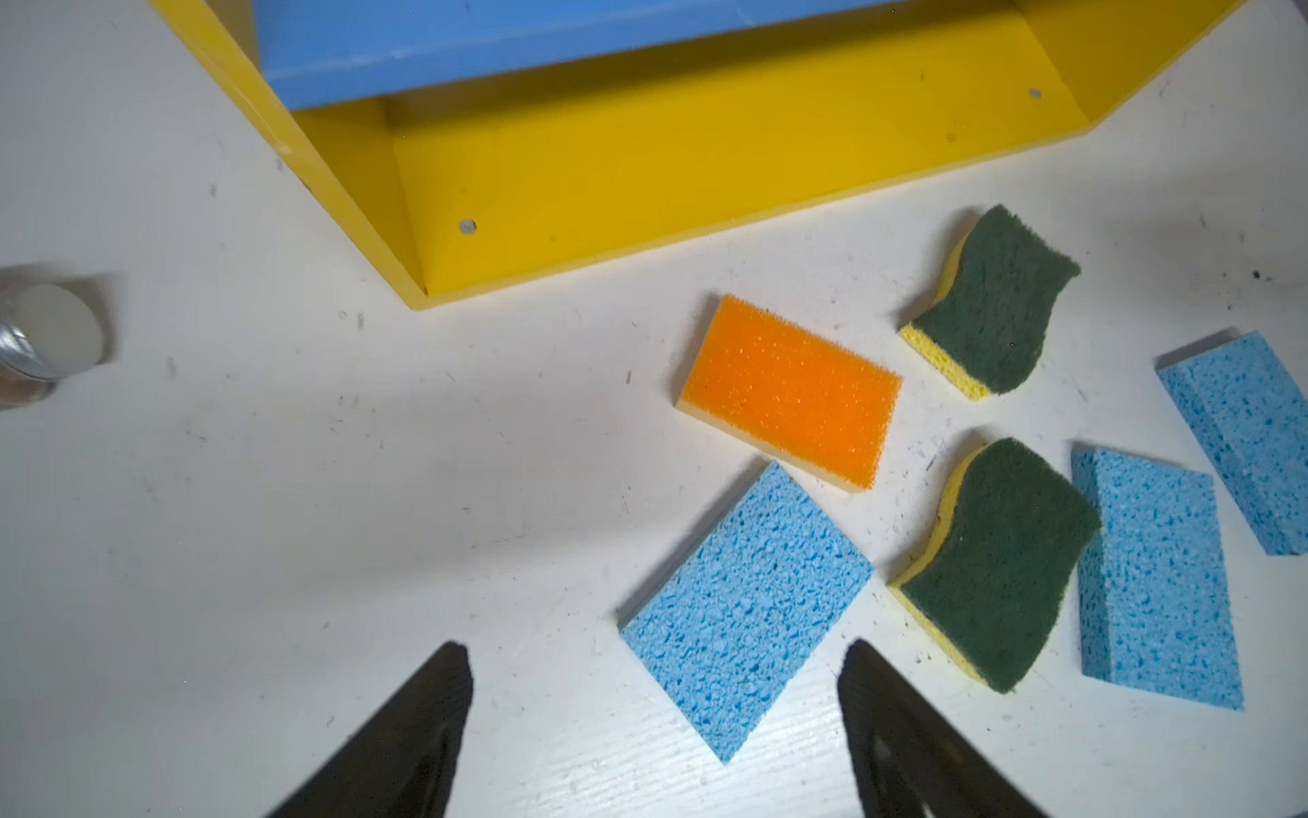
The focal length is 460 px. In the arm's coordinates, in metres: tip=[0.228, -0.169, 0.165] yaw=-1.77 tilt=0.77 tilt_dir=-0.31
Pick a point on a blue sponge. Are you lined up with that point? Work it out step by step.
Blue sponge: at (756, 598)
Spot straight below the gripper: (616, 594)
Error right in the picture ~ 0.071 m
Error up in the picture ~ -0.001 m
Picture right, in the arm's axes = (cos(yaw), sin(yaw)) = (cos(-1.77), sin(-1.77)) = (-0.198, -0.980)
Picture up, in the arm's axes = (-sin(yaw), cos(yaw)) = (0.980, -0.198)
Move = error right * picture right + error up * picture up = 0.071 * (-0.198, -0.980) + (-0.001) * (0.980, -0.198) = (-0.015, -0.069) m
Target = tip + move = (0.228, -0.169) + (-0.015, -0.069) = (0.213, -0.238) m
Distance to move = sqrt((-0.015)**2 + (-0.069)**2) = 0.071 m
Lined up (within 0.02 m)? 0.071 >= 0.02, so no
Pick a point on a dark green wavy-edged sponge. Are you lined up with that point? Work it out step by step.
Dark green wavy-edged sponge: at (978, 333)
Spot straight below the gripper: (616, 594)
Error right in the picture ~ 0.216 m
Error up in the picture ~ 0.137 m
Picture right, in the arm's axes = (cos(yaw), sin(yaw)) = (cos(-1.77), sin(-1.77)) = (-0.198, -0.980)
Picture up, in the arm's axes = (-sin(yaw), cos(yaw)) = (0.980, -0.198)
Move = error right * picture right + error up * picture up = 0.216 * (-0.198, -0.980) + 0.137 * (0.980, -0.198) = (0.091, -0.239) m
Target = tip + move = (0.228, -0.169) + (0.091, -0.239) = (0.319, -0.408) m
Distance to move = sqrt(0.091**2 + (-0.239)**2) = 0.256 m
Lined up (within 0.02 m)? 0.256 >= 0.02, so no
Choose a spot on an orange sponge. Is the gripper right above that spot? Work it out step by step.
Orange sponge: at (779, 387)
Spot straight below the gripper: (616, 594)
Error right in the picture ~ 0.089 m
Error up in the picture ~ 0.103 m
Picture right, in the arm's axes = (cos(yaw), sin(yaw)) = (cos(-1.77), sin(-1.77)) = (-0.198, -0.980)
Picture up, in the arm's axes = (-sin(yaw), cos(yaw)) = (0.980, -0.198)
Move = error right * picture right + error up * picture up = 0.089 * (-0.198, -0.980) + 0.103 * (0.980, -0.198) = (0.083, -0.108) m
Target = tip + move = (0.228, -0.169) + (0.083, -0.108) = (0.311, -0.277) m
Distance to move = sqrt(0.083**2 + (-0.108)**2) = 0.136 m
Lined up (within 0.02 m)? 0.136 >= 0.02, so no
